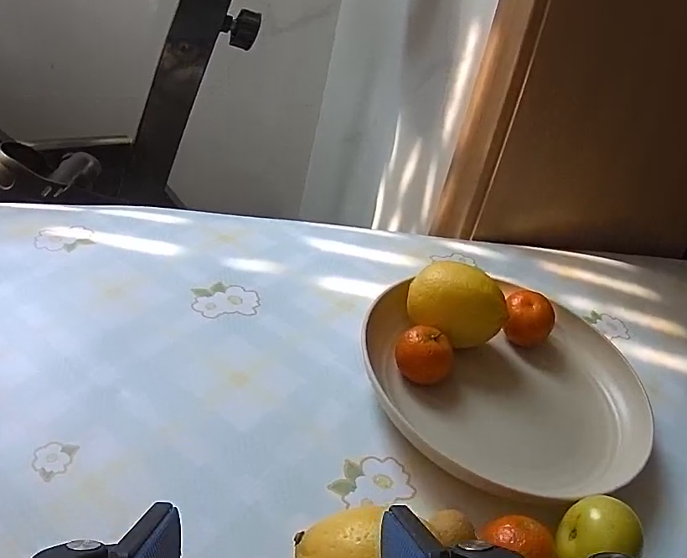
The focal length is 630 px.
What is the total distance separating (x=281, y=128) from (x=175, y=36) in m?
0.42

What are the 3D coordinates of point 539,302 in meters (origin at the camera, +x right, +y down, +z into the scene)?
(0.136, 0.014, 0.418)

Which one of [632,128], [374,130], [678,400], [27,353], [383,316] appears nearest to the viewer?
[27,353]

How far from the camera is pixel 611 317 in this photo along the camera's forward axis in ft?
1.65

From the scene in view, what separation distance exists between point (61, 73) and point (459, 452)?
0.93 metres

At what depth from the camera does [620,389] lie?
0.39 meters

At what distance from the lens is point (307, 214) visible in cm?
118.2

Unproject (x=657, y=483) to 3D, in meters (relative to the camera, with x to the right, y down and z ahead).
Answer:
(0.206, 0.123, 0.352)

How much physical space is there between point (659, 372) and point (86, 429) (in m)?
0.42

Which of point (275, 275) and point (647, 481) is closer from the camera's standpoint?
point (647, 481)

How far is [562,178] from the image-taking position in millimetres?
583

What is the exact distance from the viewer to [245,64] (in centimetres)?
103.4

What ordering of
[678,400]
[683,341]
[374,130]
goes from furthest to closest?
[374,130]
[683,341]
[678,400]

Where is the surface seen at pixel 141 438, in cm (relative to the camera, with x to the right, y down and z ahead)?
(-10.2, 8.0, 29.7)

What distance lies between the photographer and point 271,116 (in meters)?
1.10

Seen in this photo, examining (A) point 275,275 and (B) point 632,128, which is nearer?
(A) point 275,275

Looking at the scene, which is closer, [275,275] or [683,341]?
[275,275]

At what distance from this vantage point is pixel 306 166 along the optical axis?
1.18 metres

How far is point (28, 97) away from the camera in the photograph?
953 millimetres

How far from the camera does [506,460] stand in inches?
13.21

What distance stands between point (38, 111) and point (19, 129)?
0.158 feet

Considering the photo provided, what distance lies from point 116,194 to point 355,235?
0.45m

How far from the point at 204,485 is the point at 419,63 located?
59.0 centimetres
